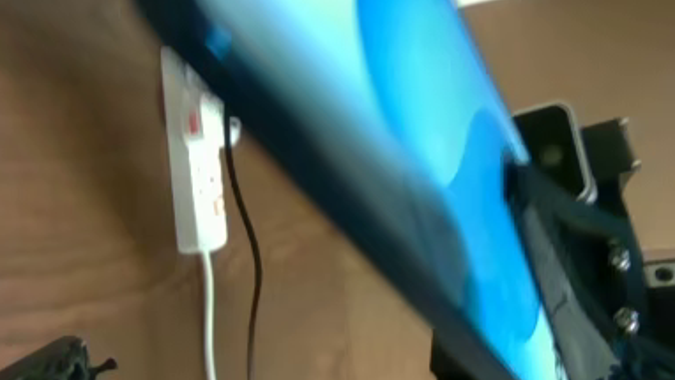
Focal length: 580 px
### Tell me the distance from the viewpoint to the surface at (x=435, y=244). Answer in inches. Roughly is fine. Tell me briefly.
The distance between the lens and the surface at (x=435, y=244) is 4 inches.

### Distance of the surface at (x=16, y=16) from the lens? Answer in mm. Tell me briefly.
Looking through the camera, the surface at (x=16, y=16) is about 407 millimetres away.

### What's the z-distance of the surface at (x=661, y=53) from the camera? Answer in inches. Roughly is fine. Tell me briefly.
The camera is separated from the surface at (x=661, y=53) by 31 inches.

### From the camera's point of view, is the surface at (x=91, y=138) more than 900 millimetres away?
no

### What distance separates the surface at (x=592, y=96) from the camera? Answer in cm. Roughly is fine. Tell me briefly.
From the viewpoint of this photo, the surface at (x=592, y=96) is 84 centimetres away.

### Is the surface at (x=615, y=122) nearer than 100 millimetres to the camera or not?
no

